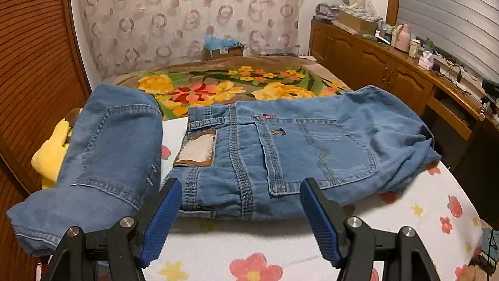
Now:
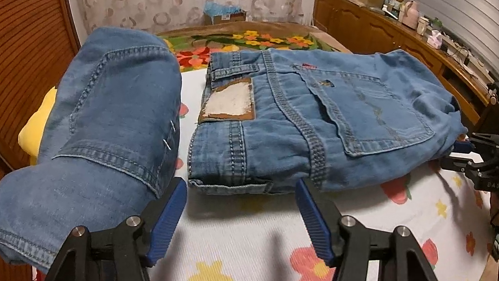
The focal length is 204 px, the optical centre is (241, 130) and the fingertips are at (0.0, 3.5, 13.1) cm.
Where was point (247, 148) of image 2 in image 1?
[197, 187]
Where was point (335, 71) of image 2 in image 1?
[292, 118]
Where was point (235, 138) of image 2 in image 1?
[191, 180]
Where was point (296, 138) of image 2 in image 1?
[232, 181]
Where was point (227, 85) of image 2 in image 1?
[199, 135]
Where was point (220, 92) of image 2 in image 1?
[193, 141]
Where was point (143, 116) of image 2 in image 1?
[132, 162]
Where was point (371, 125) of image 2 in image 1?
[308, 168]
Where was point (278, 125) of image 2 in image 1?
[222, 172]
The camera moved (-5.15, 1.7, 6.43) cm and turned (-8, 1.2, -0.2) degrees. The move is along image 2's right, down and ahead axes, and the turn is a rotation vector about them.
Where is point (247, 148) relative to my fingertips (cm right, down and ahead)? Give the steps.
Same point in image 1: (197, 187)
Lens distortion: small
Corrected for the turn = (197, 187) rotated by (8, -1.2, 0.2) degrees = (194, 157)
Shift in x = 194 - 247 = -53 px
Pixels from centre = 194 - 241 = -47 px
Depth = (focal length · move right - pixels from centre · move ahead) / shift = (204 · (-5.15) - (-47) · 6.43) / (-53) = (-1050.6 - (-302.21)) / (-53) = -748.39 / (-53) = 14.1 cm
Right of the camera = (x - centre x) · depth / focal length = (247 - 241) · 14.1 / 204 = 0.4 cm
Down from the camera = (y - centre y) · depth / focal length = (148 - 130) · 14.1 / 204 = 1.2 cm
Offset = (right, down, depth) - fingertips = (0.4, 1.2, 14.1) - (0.0, 3.5, 13.1) = (0.4, -2.3, 1.0) cm
Between the fingers? no
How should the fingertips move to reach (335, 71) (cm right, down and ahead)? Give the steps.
Same point in image 1: (292, 118)
Lens distortion: too large to triangulate
Depth by eye ≈ 24.6 cm
Right of the camera ≈ 12.7 cm
Down from the camera ≈ -8.0 cm
Offset = (right, down, depth) - fingertips = (12.7, -8.0, 24.6) - (0.0, 3.5, 13.1) = (12.7, -11.5, 11.5) cm
Between the fingers? no
